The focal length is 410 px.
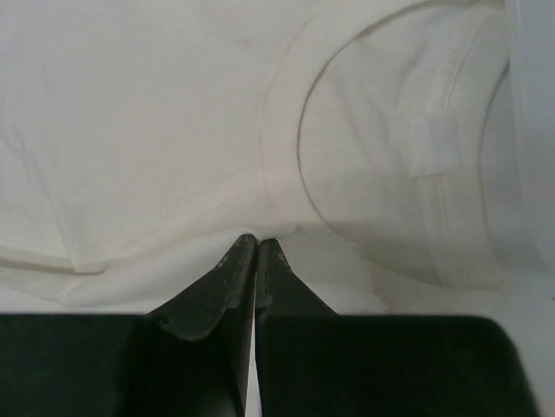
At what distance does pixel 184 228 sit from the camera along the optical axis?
269 mm

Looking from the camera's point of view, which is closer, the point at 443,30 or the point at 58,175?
the point at 443,30

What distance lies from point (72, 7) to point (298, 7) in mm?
152

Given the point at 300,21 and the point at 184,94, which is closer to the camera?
the point at 300,21

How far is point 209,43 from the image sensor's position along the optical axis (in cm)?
23.5

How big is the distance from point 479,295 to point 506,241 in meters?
0.033

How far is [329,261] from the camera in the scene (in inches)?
9.48

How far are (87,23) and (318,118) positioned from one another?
16.3 cm

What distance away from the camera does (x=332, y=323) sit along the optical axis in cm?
3.5

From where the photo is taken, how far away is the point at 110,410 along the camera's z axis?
3.3cm

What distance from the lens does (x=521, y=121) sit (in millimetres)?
191

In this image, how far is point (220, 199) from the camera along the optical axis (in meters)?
0.256

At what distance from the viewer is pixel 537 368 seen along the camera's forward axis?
220 mm

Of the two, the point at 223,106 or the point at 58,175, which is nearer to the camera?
the point at 223,106

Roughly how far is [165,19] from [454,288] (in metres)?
0.228

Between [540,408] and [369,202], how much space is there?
147mm

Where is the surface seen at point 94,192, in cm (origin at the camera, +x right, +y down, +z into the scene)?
(-13.0, -1.1, 28.6)

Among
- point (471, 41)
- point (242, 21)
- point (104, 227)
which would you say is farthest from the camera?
point (104, 227)

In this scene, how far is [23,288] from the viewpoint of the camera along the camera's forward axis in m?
0.322

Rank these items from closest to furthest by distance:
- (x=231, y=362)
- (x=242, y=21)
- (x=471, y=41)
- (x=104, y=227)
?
(x=231, y=362) < (x=471, y=41) < (x=242, y=21) < (x=104, y=227)

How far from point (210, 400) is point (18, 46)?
310 mm

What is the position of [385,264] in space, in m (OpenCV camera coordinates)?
(0.062, 0.032, 0.233)

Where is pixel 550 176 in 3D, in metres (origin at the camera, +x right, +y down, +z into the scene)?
(0.129, -0.015, 0.191)
